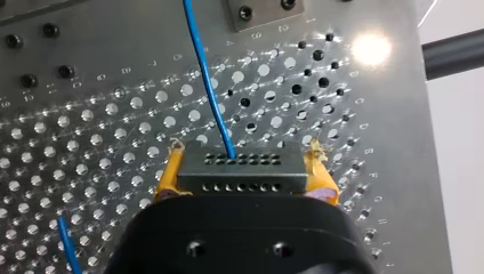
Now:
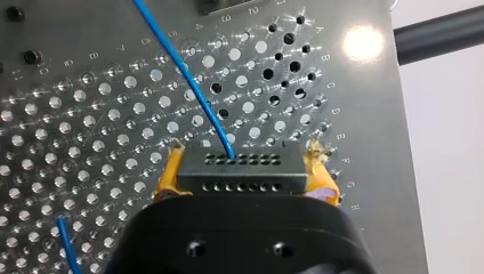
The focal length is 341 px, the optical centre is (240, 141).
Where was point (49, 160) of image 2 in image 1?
[80, 170]
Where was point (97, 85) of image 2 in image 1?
[129, 98]
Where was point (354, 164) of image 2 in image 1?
[381, 177]
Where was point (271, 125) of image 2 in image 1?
[298, 139]
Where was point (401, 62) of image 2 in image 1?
[429, 77]
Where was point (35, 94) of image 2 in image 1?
[68, 107]
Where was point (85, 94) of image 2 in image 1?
[116, 107]
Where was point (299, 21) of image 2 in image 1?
[328, 38]
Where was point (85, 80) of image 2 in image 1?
[117, 94]
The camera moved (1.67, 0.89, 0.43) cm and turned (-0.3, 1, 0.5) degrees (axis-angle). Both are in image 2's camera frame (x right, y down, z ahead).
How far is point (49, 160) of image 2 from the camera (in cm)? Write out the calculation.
In image 1: (80, 170)
Lens distortion: small
Corrected for the turn = (80, 170) rotated by (0.3, -1, -0.5) degrees = (73, 170)
Parallax in x = 73 - 49 = 24 px
Pixels from centre = 73 - 240 = -167 px
Depth = (focal length * move right - pixels from centre * move ahead) / parallax = (341 * 1.67 - (-167) * 0.43) / 24 = (569.47 - (-71.81)) / 24 = 641.28 / 24 = 26.7 cm
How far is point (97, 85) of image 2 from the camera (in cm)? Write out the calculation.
In image 1: (129, 98)
Lens distortion: small
Corrected for the turn = (129, 98) rotated by (0.3, -1, -0.5) degrees = (122, 97)
Parallax in x = 122 - 97 = 25 px
Pixels from centre = 122 - 240 = -118 px
Depth = (focal length * move right - pixels from centre * move ahead) / parallax = (341 * 1.67 - (-118) * 0.43) / 25 = (569.47 - (-50.74)) / 25 = 620.21 / 25 = 24.8 cm
